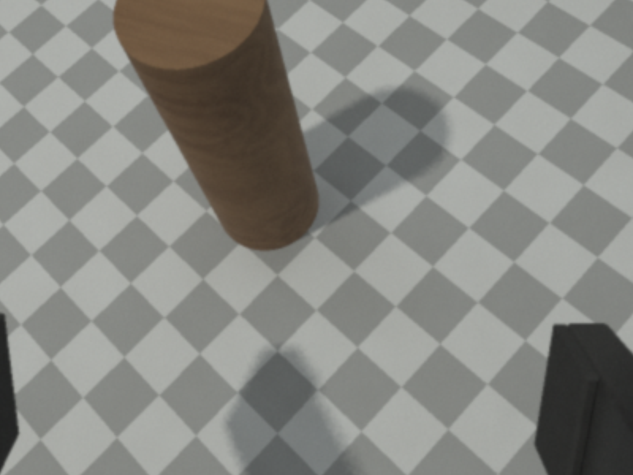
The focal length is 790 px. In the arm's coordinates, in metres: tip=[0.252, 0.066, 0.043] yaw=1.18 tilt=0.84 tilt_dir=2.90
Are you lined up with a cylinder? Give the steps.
Cylinder: at (222, 89)
Spot straight below the gripper: (324, 446)
Error right in the picture ≈ -0.009 m
Error up in the picture ≈ 0.051 m
Picture right, in the arm's axes = (cos(yaw), sin(yaw)) = (cos(1.18), sin(1.18)) = (0.381, 0.925)
Picture up, in the arm's axes = (-sin(yaw), cos(yaw)) = (-0.925, 0.381)
Move = error right × picture right + error up × picture up = -0.009 × (0.381, 0.925) + 0.051 × (-0.925, 0.381) = (-0.051, 0.011) m
Target = tip + move = (0.252, 0.066) + (-0.051, 0.011) = (0.201, 0.077) m
Length of the move = √((-0.051)² + 0.011²) = 0.052 m
Lined up (within 0.02 m)? 0.052 ≥ 0.02, so no
